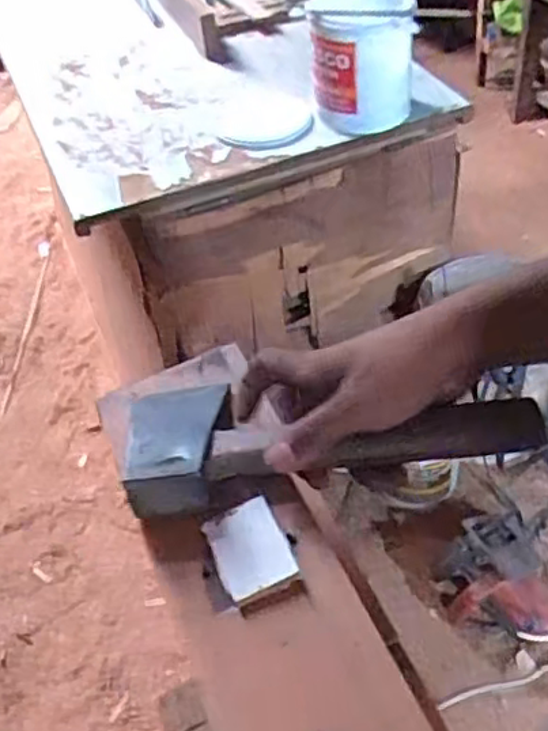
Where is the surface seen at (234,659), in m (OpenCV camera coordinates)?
(-0.022, 0.165, 0.438)

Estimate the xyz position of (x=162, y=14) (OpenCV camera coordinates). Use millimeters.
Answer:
(-229, -727, 1652)

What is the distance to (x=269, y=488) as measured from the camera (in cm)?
50.3

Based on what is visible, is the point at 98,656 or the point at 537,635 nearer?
the point at 537,635

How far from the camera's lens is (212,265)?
1.427m

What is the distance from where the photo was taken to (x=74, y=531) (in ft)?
5.560

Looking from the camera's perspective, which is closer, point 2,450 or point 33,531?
point 33,531

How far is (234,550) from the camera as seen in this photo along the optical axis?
18.63 inches

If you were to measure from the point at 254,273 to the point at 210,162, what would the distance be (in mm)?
232

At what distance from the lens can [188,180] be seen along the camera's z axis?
131.5 cm

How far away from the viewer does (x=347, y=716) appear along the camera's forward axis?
0.403m

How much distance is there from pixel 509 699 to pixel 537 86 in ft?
6.415

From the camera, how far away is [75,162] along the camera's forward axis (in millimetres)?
1329

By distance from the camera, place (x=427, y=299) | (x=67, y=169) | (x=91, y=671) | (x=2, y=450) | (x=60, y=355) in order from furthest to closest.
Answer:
(x=60, y=355), (x=2, y=450), (x=427, y=299), (x=91, y=671), (x=67, y=169)

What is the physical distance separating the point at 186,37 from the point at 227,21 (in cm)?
9.1

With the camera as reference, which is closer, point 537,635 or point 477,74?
point 537,635

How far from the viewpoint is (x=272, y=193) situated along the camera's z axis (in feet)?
4.342

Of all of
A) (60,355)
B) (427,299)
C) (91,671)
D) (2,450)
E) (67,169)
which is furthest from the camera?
(60,355)

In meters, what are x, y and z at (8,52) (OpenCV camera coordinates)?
(-0.515, -0.611, 1.569)

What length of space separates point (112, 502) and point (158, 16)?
1.027m

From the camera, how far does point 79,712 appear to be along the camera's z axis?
139.4 cm

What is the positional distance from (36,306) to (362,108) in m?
1.250

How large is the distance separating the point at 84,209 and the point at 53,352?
923mm
